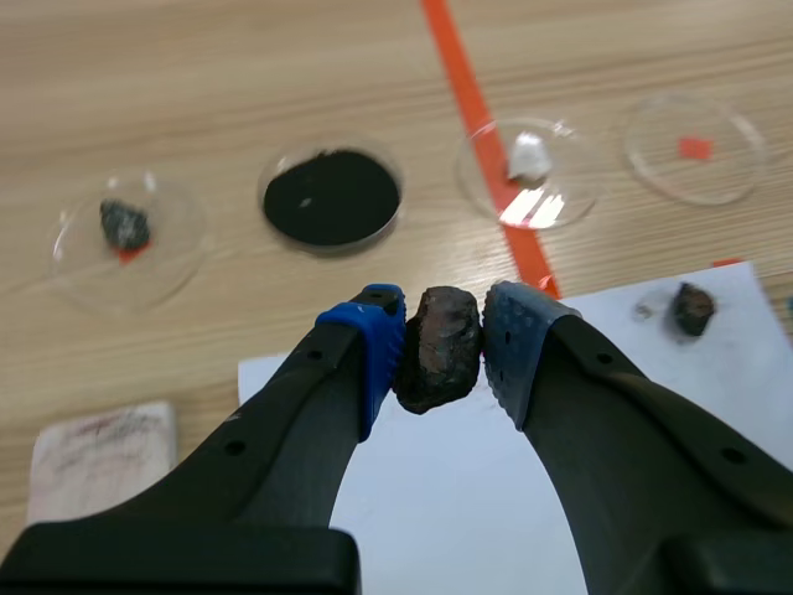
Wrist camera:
length (the dark mineral)	1.4 inches
width across the dark mineral	0.8 inches
the dark mineral distance to camera	5.3 inches
